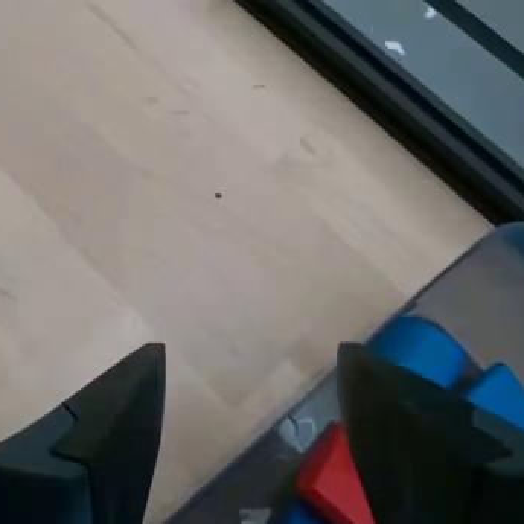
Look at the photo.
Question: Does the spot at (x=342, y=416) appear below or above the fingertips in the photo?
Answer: The spot at (x=342, y=416) appears below the fingertips in the photo.

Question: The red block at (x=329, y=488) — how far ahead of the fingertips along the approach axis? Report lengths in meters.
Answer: The red block at (x=329, y=488): 0.038 meters.

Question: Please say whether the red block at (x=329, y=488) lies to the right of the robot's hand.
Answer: yes

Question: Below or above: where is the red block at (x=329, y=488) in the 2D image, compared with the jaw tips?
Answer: In the 2D image, the red block at (x=329, y=488) is below the jaw tips.

